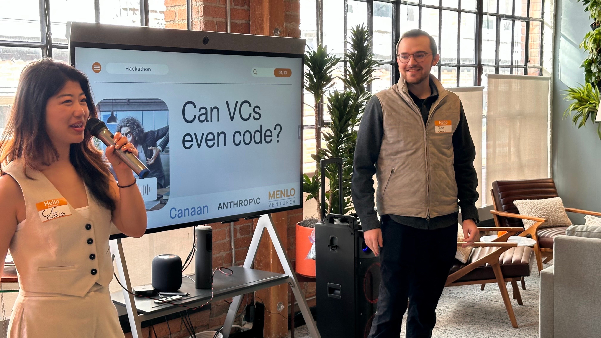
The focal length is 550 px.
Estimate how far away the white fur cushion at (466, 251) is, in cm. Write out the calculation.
Endpoints: (462, 225), (458, 260)
Physical size ~ 24.5 cm
Size in the image = sqrt((462 - 458)**2 + (260 - 225)**2) = 35 px
Depth = focal length * physical size / size in the image = 550 * 24.5 / 35 = 385.0 cm
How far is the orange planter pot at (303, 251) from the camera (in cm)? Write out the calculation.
Endpoints: (305, 226), (305, 276)
Physical size ~ 31.5 cm
Size in the image = 276 - 226 = 50 px
Depth = focal length * physical size / size in the image = 550 * 31.5 / 50 = 346.5 cm
